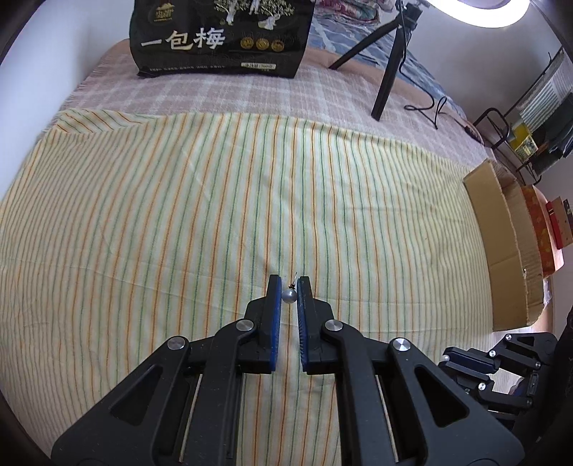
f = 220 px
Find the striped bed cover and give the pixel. column 179, row 201
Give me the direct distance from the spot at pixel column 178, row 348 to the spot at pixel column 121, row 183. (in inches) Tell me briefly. It comes to 5.9 in.
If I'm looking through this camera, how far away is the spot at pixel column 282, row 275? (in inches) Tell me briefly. It's roughly 6.0 in from the lens.
